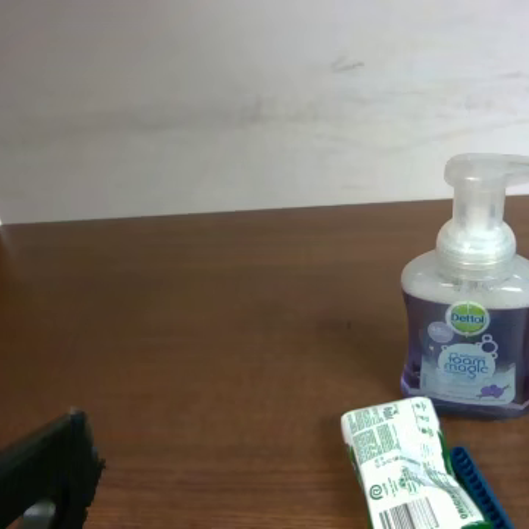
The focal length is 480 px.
The pump bottle at (478,291) sits 7.1 inches from the gripper's fingertips.
